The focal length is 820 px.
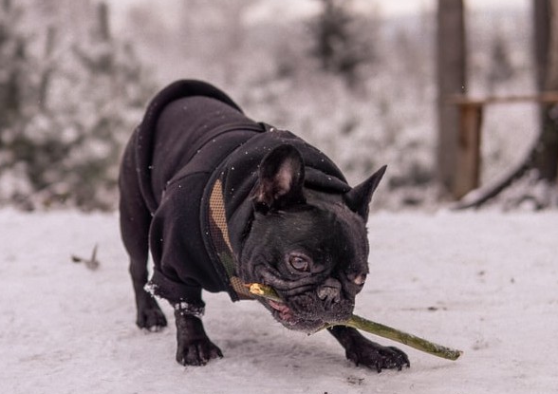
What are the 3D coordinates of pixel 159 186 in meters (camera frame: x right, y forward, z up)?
(-0.49, 3.38, 0.04)

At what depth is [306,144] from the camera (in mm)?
2865

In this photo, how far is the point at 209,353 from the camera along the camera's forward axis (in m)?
2.90

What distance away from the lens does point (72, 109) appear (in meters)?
11.0

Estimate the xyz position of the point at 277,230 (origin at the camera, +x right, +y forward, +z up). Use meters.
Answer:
(0.00, 2.45, -0.10)

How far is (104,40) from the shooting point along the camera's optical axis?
12.2 m

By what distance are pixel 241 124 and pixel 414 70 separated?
47.7 meters

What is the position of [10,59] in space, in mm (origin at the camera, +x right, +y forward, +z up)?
(-3476, 10603, 1784)

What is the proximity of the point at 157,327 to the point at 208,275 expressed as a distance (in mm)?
555

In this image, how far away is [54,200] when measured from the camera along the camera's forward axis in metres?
9.40

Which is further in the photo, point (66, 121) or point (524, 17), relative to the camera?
point (524, 17)

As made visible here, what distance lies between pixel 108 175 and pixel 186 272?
8.52 meters

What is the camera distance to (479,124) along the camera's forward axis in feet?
27.8

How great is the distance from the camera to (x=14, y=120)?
10607 mm

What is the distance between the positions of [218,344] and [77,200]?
7610 millimetres

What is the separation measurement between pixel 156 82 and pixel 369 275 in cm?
971

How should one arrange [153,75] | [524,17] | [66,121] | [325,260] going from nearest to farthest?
[325,260] < [66,121] < [153,75] < [524,17]

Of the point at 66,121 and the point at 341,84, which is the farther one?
the point at 341,84

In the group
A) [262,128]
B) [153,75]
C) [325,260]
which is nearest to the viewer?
[325,260]

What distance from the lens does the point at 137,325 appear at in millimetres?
3412

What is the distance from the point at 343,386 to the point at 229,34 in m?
38.7

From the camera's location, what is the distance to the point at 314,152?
2.81 m

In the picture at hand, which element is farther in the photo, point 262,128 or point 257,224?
point 262,128
